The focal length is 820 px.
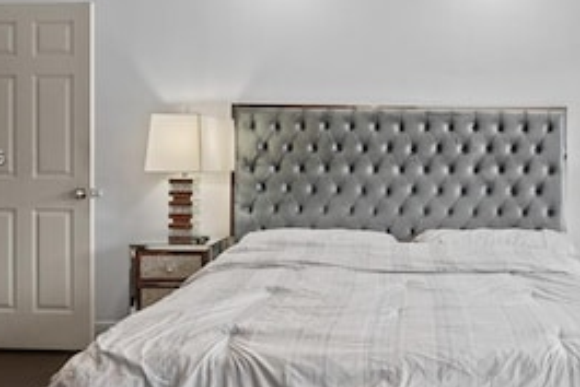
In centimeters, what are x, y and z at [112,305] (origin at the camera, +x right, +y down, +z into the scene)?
(-106, 67, 531)

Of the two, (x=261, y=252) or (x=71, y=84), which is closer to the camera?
(x=261, y=252)

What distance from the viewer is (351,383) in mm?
2459

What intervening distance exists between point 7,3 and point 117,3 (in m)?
0.63

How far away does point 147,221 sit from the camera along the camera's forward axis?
17.2ft

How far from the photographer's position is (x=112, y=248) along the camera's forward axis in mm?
5301

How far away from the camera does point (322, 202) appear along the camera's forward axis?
194 inches

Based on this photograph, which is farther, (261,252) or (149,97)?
(149,97)

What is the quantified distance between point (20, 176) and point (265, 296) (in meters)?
2.42

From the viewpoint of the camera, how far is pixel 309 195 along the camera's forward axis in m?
4.93

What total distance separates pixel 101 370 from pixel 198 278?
4.07ft

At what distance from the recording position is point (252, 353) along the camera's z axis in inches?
101

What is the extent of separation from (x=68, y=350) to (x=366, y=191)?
2.00 meters

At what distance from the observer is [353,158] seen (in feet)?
16.1

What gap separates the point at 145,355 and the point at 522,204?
282cm

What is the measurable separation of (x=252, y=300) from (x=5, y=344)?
2.59 meters

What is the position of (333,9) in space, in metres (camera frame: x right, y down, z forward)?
(0.27, -1.12, 5.00)

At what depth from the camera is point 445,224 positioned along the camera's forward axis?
15.8 ft

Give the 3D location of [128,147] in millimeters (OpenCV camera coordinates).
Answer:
(-967, -287, 5264)

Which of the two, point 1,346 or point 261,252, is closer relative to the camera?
point 261,252

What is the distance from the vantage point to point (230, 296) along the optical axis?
3.30 m
